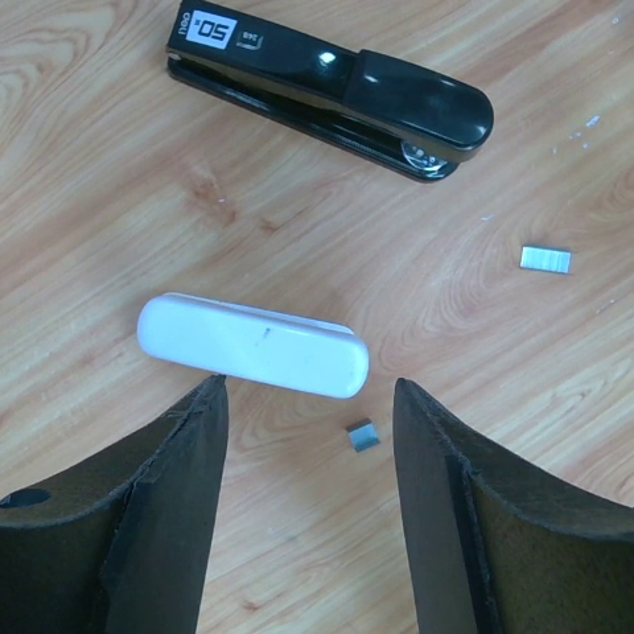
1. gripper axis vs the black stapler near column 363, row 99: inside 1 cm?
no
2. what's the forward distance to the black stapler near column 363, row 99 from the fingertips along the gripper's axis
Around 14 cm forward.
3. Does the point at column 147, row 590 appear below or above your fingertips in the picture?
In the picture, the point at column 147, row 590 is below the fingertips.
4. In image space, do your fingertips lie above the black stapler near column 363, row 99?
No.
